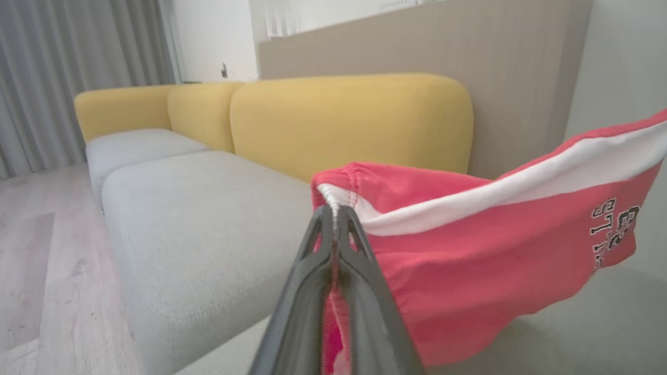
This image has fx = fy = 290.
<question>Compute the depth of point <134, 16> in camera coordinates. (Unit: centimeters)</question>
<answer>271.5 cm</answer>
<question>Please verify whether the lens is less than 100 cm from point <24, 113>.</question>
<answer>no</answer>
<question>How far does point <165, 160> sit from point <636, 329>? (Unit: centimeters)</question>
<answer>147.8 cm</answer>
